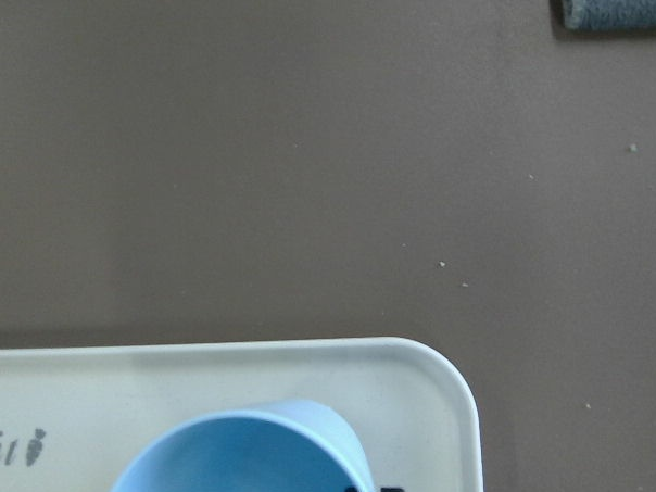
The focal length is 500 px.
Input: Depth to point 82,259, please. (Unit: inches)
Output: Roughly 9.4 inches.
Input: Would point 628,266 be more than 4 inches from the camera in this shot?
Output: Yes.
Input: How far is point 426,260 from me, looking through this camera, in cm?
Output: Roughly 22.1 centimeters.
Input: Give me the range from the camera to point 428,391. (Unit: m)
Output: Roughly 0.211 meters.
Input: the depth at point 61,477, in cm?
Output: Roughly 22.8 centimeters.
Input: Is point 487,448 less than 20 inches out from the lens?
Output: Yes.
